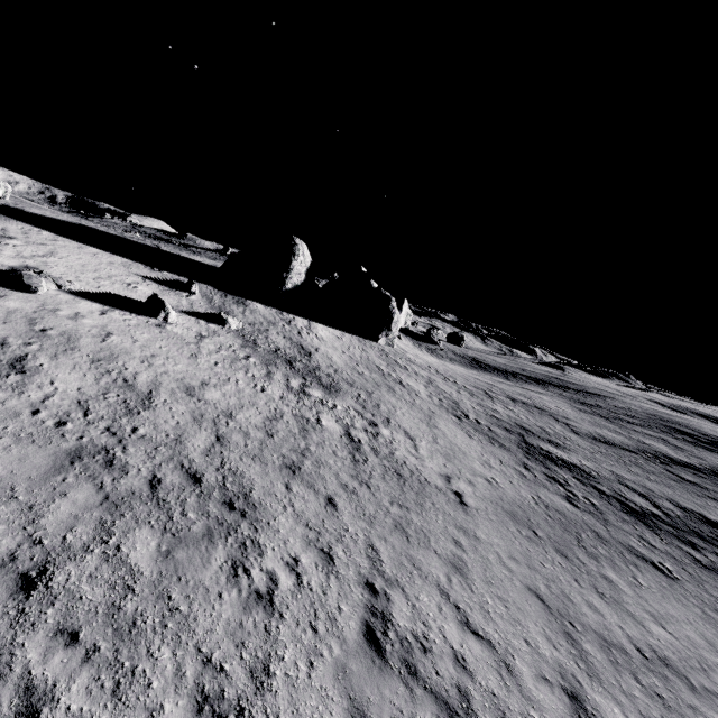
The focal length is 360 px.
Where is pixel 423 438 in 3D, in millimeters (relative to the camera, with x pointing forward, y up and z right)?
(19734, -4348, 3546)

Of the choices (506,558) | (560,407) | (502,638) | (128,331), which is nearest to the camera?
(502,638)

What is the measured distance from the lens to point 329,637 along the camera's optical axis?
23.2 feet

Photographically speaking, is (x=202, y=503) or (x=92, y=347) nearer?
(x=202, y=503)

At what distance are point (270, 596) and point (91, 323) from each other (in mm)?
14571

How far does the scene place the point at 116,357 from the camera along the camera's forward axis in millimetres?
14281

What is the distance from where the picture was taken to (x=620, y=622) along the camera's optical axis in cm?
1047

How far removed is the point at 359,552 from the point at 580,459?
21818mm

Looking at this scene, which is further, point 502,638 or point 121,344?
point 121,344

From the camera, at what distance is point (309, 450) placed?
547 inches

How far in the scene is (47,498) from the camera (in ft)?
24.9

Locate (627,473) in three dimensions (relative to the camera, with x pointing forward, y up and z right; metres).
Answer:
(24.75, -7.93, 18.52)

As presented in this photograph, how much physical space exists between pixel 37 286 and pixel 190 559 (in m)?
15.2

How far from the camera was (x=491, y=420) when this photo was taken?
91.5ft

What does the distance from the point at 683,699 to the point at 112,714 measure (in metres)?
12.1

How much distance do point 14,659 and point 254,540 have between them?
4318 millimetres

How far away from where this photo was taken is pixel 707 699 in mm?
8742

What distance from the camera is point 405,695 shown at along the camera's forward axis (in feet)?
21.5

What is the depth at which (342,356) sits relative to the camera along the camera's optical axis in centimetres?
2972

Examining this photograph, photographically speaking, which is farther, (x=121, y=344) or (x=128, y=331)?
(x=128, y=331)

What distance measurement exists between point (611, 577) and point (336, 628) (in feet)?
35.8

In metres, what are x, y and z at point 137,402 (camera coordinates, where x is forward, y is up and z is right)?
(12.23, -1.47, -7.55)

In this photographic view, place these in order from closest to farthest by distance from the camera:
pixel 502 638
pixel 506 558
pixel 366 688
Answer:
1. pixel 366 688
2. pixel 502 638
3. pixel 506 558
